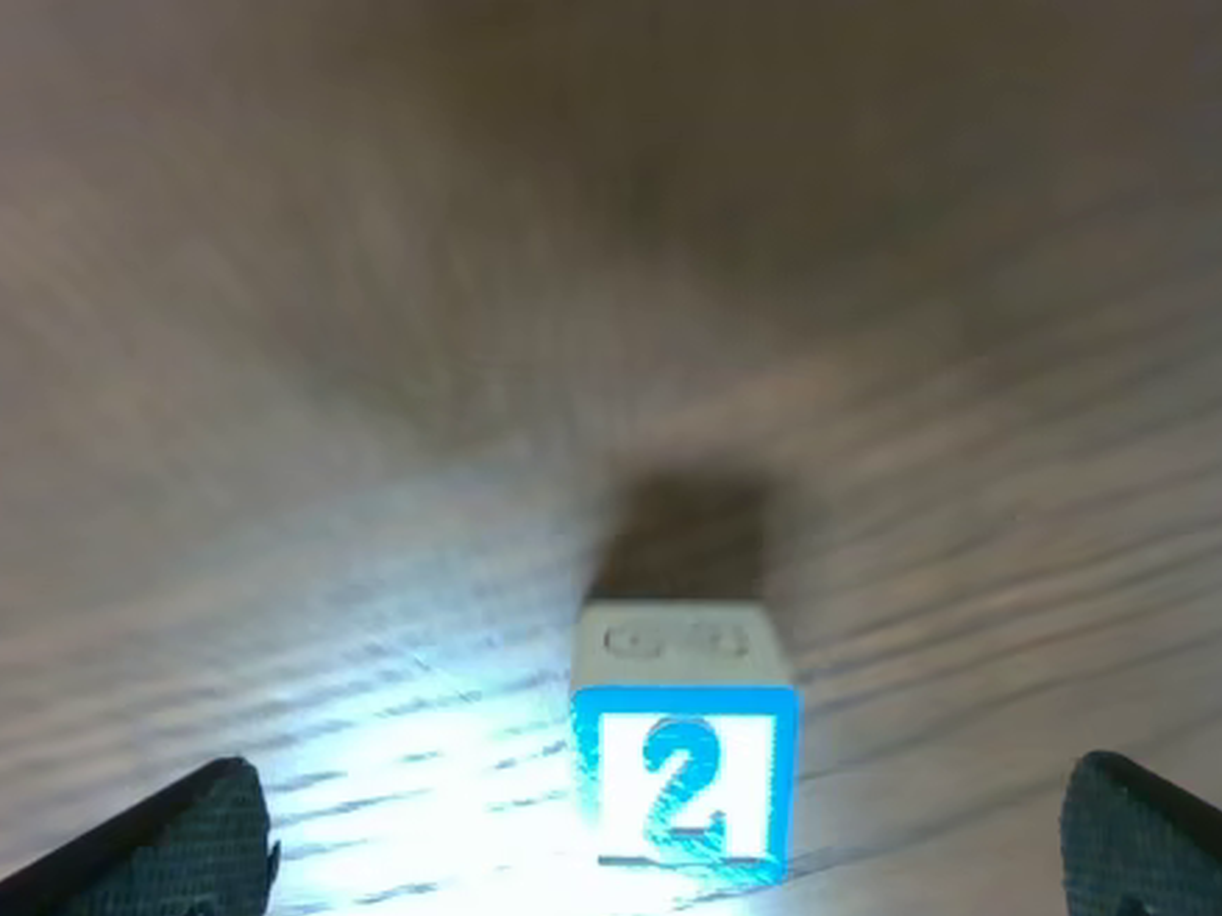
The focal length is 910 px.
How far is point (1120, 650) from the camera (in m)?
0.145
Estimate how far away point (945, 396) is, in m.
0.134
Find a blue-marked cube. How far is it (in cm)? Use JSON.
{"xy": [688, 708], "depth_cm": 11.4}
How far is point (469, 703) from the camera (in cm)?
14.2
